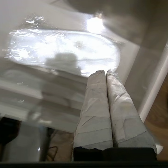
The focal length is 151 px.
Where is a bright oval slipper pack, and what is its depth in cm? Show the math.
Pixel: (64, 52)
Opposite edges: (9, 34), (119, 61)
Size in pixels = √((119 − 9)² + (61 − 34)²) = 113 px
True size ≈ 27.7 cm
Distance from the camera = focal length × true size ÷ size in pixels = 151 × 27.7 ÷ 113 = 37.0 cm
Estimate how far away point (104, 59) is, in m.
0.378
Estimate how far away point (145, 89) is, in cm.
31.6
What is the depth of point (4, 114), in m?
0.223
